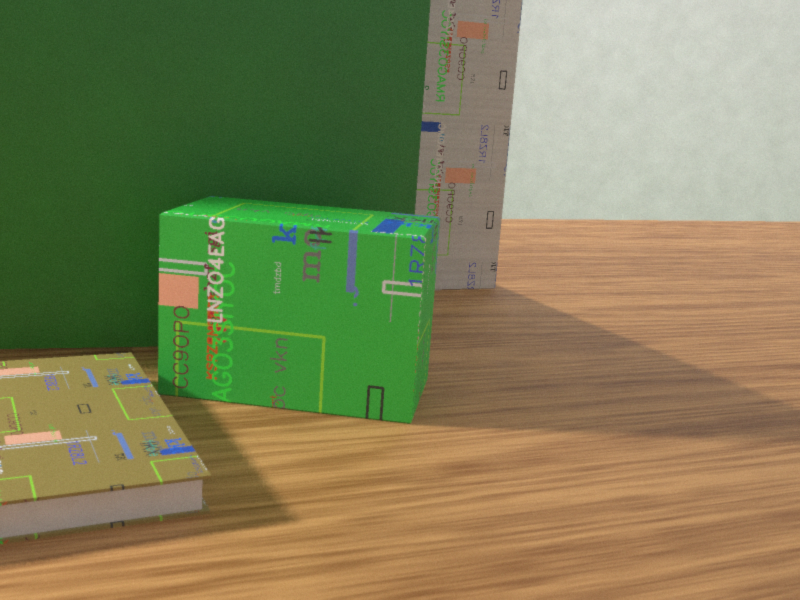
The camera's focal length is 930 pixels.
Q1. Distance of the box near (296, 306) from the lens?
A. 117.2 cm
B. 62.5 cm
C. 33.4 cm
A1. C.

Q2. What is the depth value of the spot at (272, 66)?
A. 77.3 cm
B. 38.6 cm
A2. B.

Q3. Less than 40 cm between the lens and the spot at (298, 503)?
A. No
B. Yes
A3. B.

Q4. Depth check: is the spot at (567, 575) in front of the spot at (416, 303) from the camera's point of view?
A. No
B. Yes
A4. B.

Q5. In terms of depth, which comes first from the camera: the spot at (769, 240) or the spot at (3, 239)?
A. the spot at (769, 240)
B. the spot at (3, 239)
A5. B.

